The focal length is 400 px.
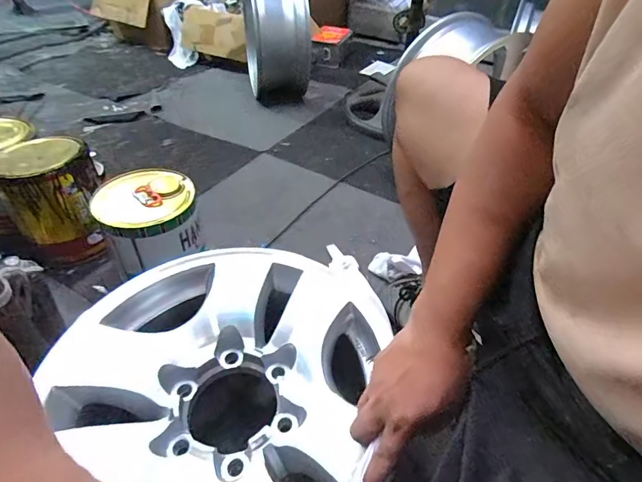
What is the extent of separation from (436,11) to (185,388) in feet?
5.861

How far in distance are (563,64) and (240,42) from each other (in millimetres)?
1556

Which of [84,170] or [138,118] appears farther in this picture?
[138,118]

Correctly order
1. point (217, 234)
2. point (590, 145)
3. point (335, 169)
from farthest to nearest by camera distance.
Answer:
point (335, 169) → point (217, 234) → point (590, 145)

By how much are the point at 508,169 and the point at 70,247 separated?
82.9 centimetres

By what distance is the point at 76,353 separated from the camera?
0.501 metres

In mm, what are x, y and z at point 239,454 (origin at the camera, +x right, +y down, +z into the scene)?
(-94, 247, 491)

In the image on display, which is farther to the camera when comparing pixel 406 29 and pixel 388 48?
pixel 388 48

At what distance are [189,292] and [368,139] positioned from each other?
2.741 feet

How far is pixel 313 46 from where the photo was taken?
164.4cm

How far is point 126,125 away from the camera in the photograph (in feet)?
4.309

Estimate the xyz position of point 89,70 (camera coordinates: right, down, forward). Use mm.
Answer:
(-941, -695, 1667)

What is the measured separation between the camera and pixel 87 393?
1.602 feet

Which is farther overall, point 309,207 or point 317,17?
point 317,17

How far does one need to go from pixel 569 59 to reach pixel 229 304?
0.497m

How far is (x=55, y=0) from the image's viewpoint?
2.231m

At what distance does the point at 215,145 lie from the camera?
1236mm

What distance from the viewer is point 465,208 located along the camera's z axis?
1.271ft

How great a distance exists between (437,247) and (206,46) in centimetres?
162.9

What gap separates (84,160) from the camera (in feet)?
2.616

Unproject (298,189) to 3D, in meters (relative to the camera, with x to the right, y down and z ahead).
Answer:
(-0.058, -0.136, 1.045)

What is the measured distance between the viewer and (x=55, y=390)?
0.477 metres

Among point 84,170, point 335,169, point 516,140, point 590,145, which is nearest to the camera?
point 590,145
